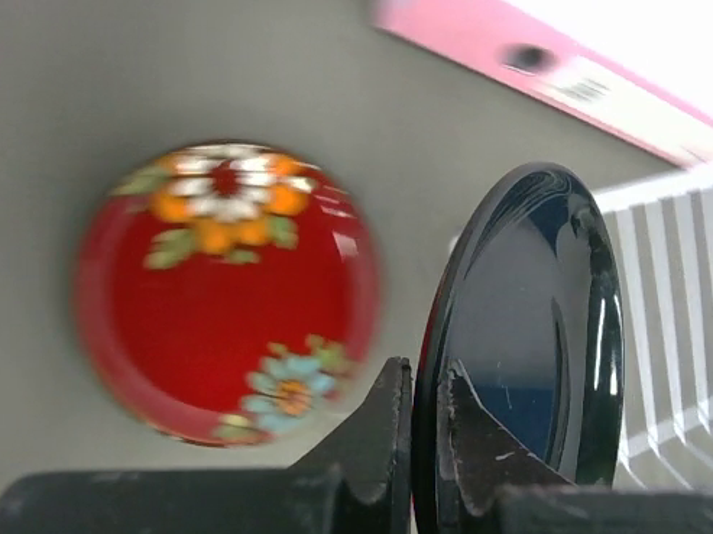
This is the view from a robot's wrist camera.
If the robot picked up the box seen at (651, 45), it would carry it to the red flowered plate seen at (230, 291) by moving it to the left in the frame.
The red flowered plate seen at (230, 291) is placed, relative to the black plate seen at (525, 311), to the left in this shot.
toward the black plate seen at (525, 311), the camera-relative depth direction for the box seen at (651, 45): closer
Toward the red flowered plate seen at (230, 291), the box seen at (651, 45) must move in the image in this vertical direction: down.
